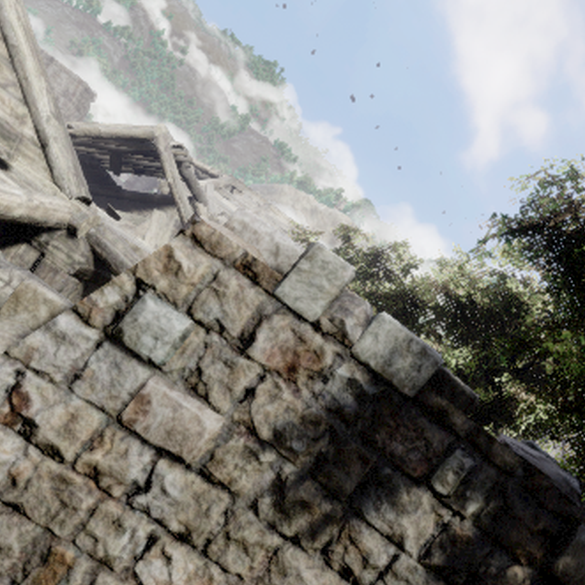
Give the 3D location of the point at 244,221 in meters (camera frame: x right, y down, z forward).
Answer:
(-0.32, -0.47, 4.33)

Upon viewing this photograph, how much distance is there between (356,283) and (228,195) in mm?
11628

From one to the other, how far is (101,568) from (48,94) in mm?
7162

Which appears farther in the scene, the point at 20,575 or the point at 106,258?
the point at 106,258

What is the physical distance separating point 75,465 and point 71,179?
574 centimetres

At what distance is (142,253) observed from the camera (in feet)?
32.9

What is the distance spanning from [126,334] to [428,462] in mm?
2142

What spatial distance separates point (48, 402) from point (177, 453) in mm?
888

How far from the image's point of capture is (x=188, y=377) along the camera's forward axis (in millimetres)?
3747

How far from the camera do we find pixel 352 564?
3537mm

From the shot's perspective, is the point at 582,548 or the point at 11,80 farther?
the point at 11,80

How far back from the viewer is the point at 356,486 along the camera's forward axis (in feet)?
11.9

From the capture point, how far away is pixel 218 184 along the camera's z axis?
30.3 meters

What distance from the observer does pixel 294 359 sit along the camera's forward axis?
376 cm

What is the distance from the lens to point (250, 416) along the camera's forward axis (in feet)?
12.1

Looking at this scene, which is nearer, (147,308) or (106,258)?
(147,308)

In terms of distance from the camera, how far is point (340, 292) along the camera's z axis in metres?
3.83

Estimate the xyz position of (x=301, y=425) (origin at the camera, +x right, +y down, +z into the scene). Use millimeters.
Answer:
(67, 897, 3689)

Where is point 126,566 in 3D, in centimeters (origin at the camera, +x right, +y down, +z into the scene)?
(-108, 180, 356)

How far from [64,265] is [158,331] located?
16.9 ft

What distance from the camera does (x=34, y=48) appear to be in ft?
29.4
